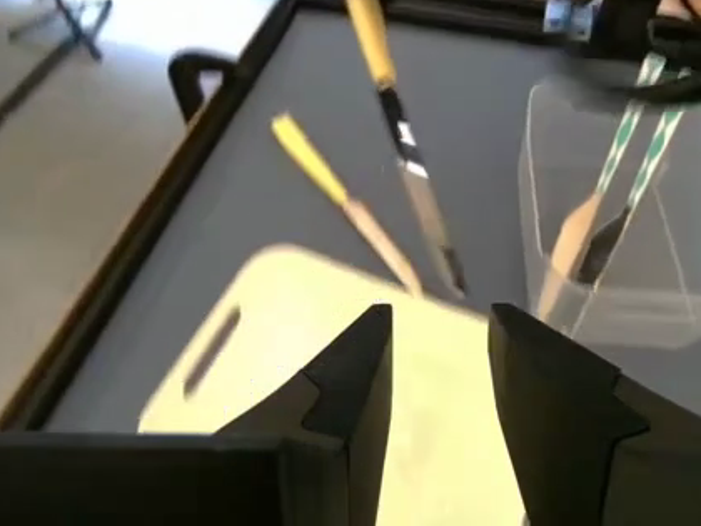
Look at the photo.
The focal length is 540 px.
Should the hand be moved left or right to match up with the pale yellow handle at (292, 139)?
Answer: Left.
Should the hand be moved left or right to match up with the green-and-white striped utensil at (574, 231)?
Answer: Right.
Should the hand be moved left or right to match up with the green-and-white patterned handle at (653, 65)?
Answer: Right.
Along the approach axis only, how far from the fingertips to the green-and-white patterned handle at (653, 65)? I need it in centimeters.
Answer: Approx. 34 centimeters.
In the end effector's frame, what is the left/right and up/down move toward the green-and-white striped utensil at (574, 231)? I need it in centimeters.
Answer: 13 centimeters right / 8 centimeters down.
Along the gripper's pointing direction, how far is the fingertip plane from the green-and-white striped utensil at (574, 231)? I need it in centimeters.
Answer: Approx. 28 centimeters.
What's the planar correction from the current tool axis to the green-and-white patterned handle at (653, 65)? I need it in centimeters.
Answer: 19 centimeters right / 3 centimeters up.
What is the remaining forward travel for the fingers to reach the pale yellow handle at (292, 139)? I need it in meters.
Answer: Approx. 0.39 meters.
